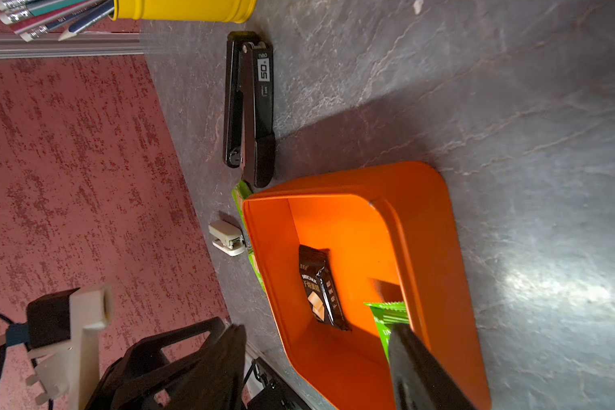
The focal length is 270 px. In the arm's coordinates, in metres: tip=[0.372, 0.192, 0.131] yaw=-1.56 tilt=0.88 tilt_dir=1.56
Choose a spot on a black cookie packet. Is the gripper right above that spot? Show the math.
Black cookie packet: at (314, 260)
Spot straight below the gripper: (469, 220)
Error right in the image ≈ -0.131 m
Error up in the image ≈ -0.106 m
Image right, in the arm's axes = (cos(yaw), sin(yaw)) = (cos(-1.56), sin(-1.56)) = (0.011, -1.000)
Image up, in the arm's axes = (-sin(yaw), cos(yaw)) = (1.000, 0.011)
Move = error right * image right + error up * image up = -0.131 * (0.011, -1.000) + (-0.106) * (1.000, 0.011) = (-0.107, 0.130) m
Goal = tip + move = (0.372, 0.192) + (-0.107, 0.130) = (0.265, 0.322) m
Distance to move = sqrt((-0.107)^2 + 0.130^2) = 0.168 m
Lined up (within 0.02 m)? 0.168 >= 0.02, so no
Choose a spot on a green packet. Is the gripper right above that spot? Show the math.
Green packet: at (389, 312)
Spot straight below the gripper: (469, 220)
Error right in the image ≈ -0.034 m
Error up in the image ≈ -0.091 m
Image right, in the arm's axes = (cos(yaw), sin(yaw)) = (cos(-1.56), sin(-1.56)) = (0.011, -1.000)
Image up, in the arm's axes = (-sin(yaw), cos(yaw)) = (1.000, 0.011)
Move = error right * image right + error up * image up = -0.034 * (0.011, -1.000) + (-0.091) * (1.000, 0.011) = (-0.091, 0.033) m
Goal = tip + move = (0.372, 0.192) + (-0.091, 0.033) = (0.281, 0.225) m
Distance to move = sqrt((-0.091)^2 + 0.033^2) = 0.097 m
Lined up (within 0.02 m)? 0.097 >= 0.02, so no
